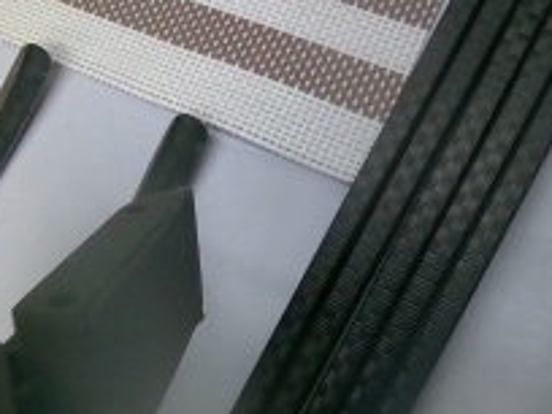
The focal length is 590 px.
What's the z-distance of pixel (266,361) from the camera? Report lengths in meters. Roughly 0.112 meters.
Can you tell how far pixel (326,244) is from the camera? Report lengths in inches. I'd say 4.4 inches.
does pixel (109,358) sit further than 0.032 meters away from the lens yep
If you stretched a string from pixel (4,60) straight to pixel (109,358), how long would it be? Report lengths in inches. Estimated: 4.5 inches.
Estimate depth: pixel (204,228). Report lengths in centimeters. It's 12.7 centimeters away.
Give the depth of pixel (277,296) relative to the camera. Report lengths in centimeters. That's 11.8 centimeters.
